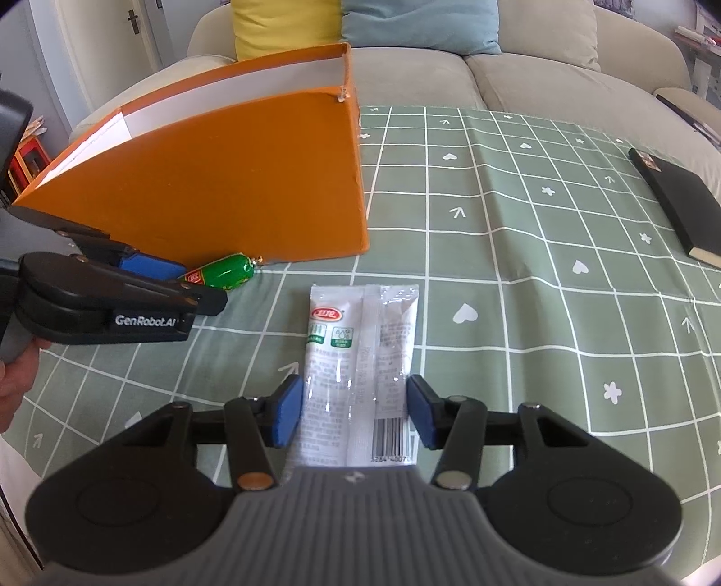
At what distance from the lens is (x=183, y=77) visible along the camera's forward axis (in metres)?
0.759

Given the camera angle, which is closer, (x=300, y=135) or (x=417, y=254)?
(x=300, y=135)

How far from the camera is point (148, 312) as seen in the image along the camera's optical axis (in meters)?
0.121

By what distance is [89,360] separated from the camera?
20.3 cm

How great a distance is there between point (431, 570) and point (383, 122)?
446mm

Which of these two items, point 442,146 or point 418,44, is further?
point 418,44

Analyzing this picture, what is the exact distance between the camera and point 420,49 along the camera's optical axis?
675 millimetres

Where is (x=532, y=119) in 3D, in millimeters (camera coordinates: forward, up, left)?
(387, 268, -257)

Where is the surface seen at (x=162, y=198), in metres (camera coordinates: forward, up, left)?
(0.186, 0.068, 0.125)

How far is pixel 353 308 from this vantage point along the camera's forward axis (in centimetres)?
17.5

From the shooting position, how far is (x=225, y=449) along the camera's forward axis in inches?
6.07

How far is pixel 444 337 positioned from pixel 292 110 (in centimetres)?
15.0

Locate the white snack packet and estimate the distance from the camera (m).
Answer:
(360, 356), 0.159 m

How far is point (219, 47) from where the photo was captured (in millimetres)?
901

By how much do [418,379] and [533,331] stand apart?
0.318ft

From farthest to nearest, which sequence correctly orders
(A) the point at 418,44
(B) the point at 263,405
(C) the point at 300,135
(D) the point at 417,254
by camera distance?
(A) the point at 418,44
(D) the point at 417,254
(C) the point at 300,135
(B) the point at 263,405

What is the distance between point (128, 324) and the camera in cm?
11.2

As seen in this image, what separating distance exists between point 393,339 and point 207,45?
4.503ft
